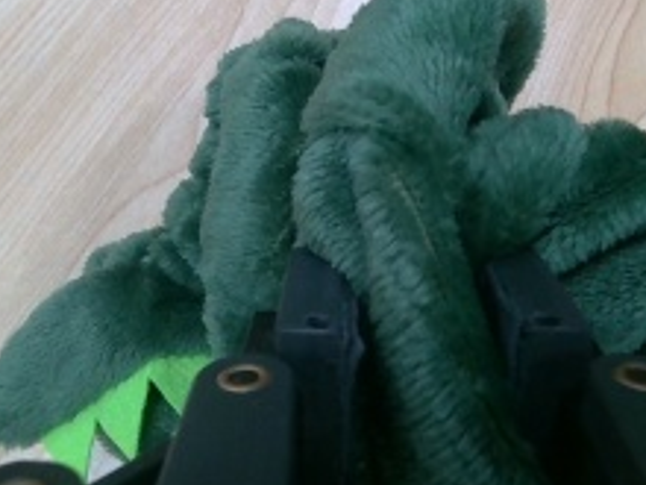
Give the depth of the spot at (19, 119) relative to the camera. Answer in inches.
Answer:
Close to 8.4 inches.
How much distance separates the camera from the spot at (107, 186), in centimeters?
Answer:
About 20.8 centimeters.
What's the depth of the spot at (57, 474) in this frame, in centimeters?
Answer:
I'd say 6.2 centimeters.
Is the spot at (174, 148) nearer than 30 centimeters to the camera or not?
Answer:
yes
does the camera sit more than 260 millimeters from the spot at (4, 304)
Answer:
no
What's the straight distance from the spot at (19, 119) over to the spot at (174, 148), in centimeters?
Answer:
Around 5.3 centimeters, point to point.
